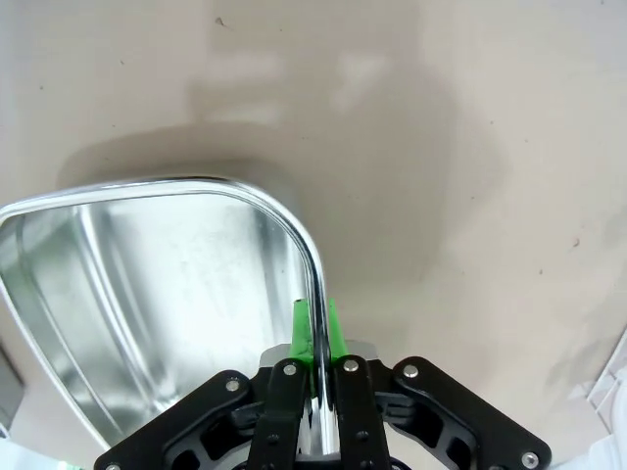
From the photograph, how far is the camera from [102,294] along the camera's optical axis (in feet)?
0.539

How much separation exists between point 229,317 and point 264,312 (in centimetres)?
1.8

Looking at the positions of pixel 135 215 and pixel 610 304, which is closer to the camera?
pixel 135 215

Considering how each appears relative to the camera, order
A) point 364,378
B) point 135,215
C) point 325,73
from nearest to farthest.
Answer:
point 364,378 < point 325,73 < point 135,215

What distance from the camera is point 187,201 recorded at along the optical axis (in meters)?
0.141

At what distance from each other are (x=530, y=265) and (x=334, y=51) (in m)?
0.137

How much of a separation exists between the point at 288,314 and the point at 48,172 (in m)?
0.137

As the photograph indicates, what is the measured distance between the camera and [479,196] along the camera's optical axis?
14.0 cm

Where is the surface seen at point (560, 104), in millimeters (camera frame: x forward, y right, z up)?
(119, 107, 60)

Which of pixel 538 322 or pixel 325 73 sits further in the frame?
pixel 538 322

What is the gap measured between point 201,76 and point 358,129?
62mm

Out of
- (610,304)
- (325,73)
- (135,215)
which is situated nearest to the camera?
(325,73)

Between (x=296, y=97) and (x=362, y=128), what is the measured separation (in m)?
0.027

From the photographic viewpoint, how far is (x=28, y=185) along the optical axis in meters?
0.136

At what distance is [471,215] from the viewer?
0.145 metres

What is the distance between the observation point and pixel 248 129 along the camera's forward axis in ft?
0.421

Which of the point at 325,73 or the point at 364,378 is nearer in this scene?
the point at 364,378

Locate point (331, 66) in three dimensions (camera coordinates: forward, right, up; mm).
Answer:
(117, 7, 64)

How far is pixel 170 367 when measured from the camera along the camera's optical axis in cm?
18.8

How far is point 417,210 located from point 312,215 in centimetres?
4.4

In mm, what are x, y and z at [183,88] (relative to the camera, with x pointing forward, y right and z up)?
(120, -49, 59)

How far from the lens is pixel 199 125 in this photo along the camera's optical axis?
0.127 meters

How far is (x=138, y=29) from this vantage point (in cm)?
10.7
